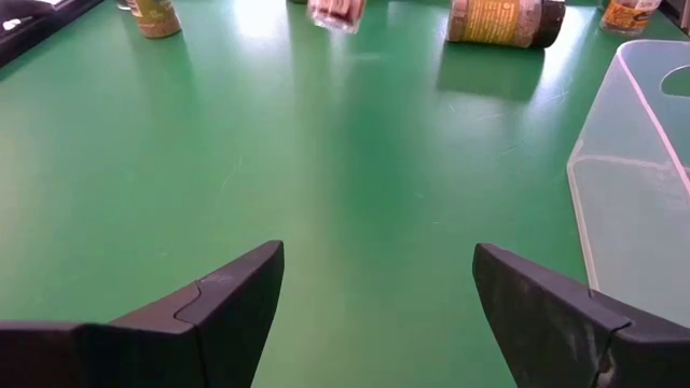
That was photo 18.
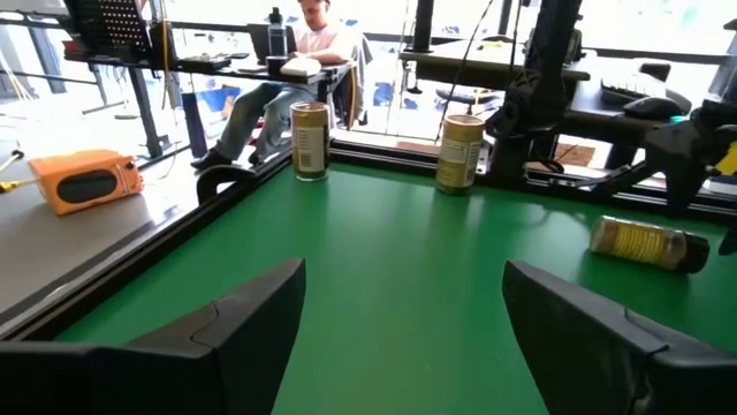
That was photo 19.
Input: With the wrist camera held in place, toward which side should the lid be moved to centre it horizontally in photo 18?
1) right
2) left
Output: 2
